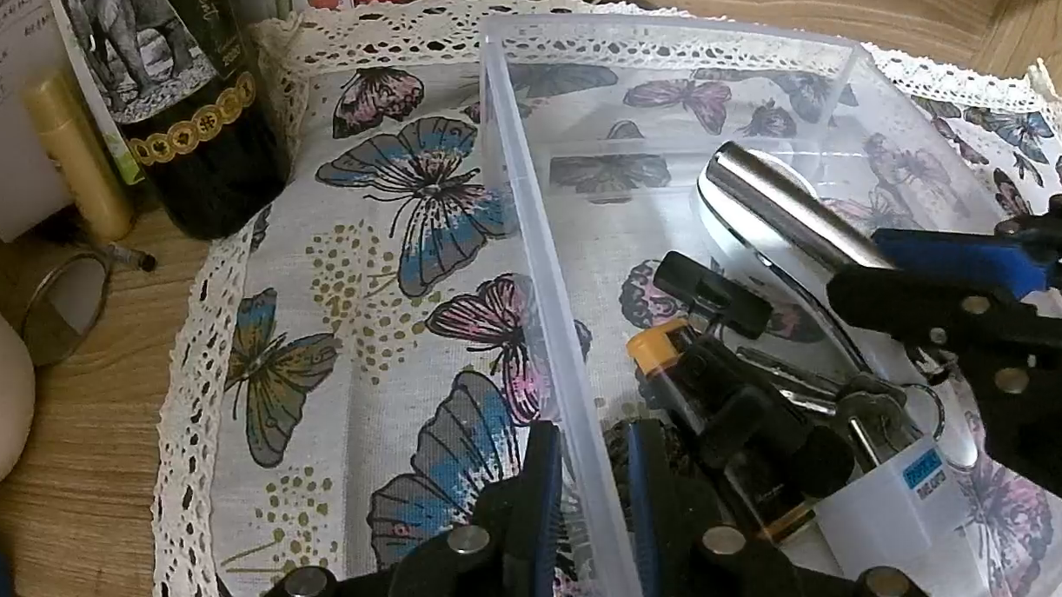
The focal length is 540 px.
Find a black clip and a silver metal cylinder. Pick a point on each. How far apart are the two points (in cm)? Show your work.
Black clip: at (711, 290), depth ≈ 18.2 cm
Silver metal cylinder: at (780, 208), depth ≈ 16.6 cm
Offset in the image plane ≈ 3.4 cm
Depth offset = 18.2 − 16.6 = 1.6 cm
Distance = √(offset in the image plane² + depth offset²) = √(3.4² + 1.6²) = 3.8 cm
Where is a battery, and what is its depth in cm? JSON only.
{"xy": [659, 355], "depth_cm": 16.1}
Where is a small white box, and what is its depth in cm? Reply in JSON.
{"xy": [893, 507], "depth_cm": 11.6}
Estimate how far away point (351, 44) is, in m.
0.216
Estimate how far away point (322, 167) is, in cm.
20.9
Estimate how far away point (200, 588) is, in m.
0.110
